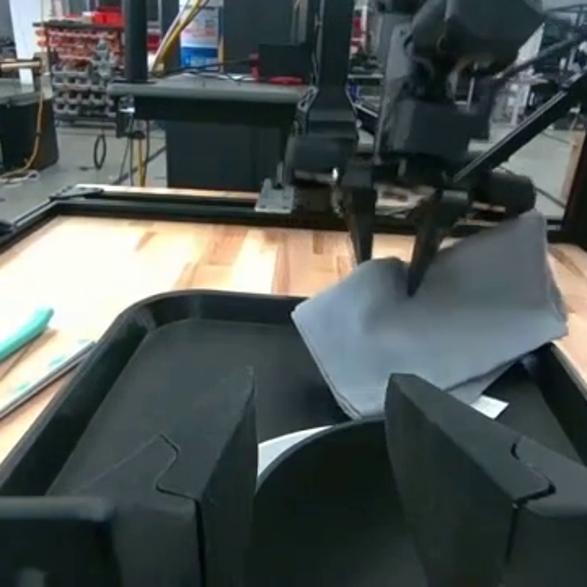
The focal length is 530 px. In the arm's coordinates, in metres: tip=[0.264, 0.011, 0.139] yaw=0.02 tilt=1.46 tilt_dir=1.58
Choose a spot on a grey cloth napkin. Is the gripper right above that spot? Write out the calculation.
Grey cloth napkin: at (434, 318)
Spot straight below the gripper: below the image
Gap right in the image ≈ 0.116 m
Gap up in the image ≈ 0.269 m
Image right, in the arm's axes = (cos(yaw), sin(yaw)) = (cos(0.02), sin(0.02)) = (1.000, 0.020)
Image up, in the arm's axes = (-sin(yaw), cos(yaw)) = (-0.020, 1.000)
Move = gap right · image right + gap up · image up = 0.116 · (1.000, 0.020) + 0.269 · (-0.020, 1.000) = (0.111, 0.271) m
Goal = tip + move = (0.264, 0.011) + (0.111, 0.271) = (0.375, 0.282) m
Distance to move = √(0.111² + 0.271²) = 0.293 m
Lined up (within 0.02 m)? 0.293 ≥ 0.02, so no
